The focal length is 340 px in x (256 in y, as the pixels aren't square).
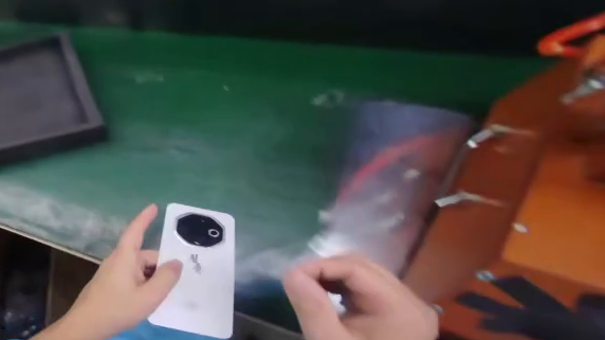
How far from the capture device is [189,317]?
284mm

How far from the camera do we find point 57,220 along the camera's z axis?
0.333m

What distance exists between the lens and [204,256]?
1.110 feet

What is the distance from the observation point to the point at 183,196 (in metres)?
0.400

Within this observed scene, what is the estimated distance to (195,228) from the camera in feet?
1.176

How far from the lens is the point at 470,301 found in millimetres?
339

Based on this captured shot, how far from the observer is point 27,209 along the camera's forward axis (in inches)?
12.90

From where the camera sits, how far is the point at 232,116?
19.29 inches

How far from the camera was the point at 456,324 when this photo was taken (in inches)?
13.52

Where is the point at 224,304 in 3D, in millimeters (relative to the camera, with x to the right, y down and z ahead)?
(-51, 156, 312)
